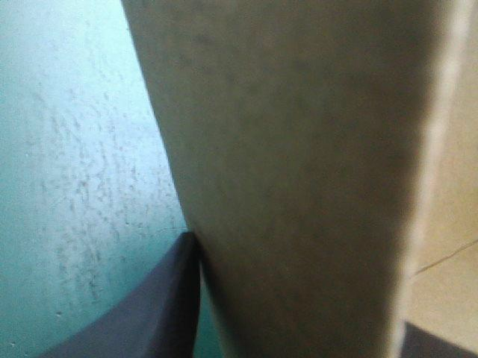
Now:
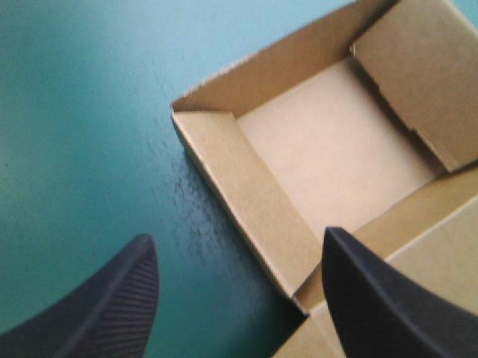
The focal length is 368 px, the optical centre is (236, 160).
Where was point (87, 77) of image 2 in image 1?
out of view
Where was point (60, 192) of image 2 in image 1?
out of view
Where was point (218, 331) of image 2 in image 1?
out of view
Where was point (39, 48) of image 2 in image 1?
out of view
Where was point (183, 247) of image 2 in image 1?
[71, 270]
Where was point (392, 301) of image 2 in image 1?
on the gripper
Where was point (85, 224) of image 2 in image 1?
out of view
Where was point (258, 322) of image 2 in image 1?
out of view
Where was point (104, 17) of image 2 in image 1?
out of view
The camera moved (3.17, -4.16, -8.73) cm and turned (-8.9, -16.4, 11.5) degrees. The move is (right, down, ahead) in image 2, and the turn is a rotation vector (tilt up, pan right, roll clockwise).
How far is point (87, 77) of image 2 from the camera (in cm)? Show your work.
Match in image 1: out of view, so can't triangulate
Depth ≈ 44.0 cm
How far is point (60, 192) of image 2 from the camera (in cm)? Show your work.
Match in image 1: out of view, so can't triangulate
Depth ≈ 40.1 cm
